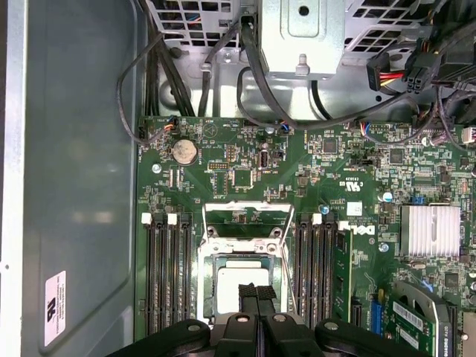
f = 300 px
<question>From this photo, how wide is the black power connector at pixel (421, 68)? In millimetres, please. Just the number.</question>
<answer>18</answer>
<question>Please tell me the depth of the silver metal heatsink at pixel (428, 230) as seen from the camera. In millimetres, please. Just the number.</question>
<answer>244</answer>
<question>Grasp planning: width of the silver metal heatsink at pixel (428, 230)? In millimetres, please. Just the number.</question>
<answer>48</answer>
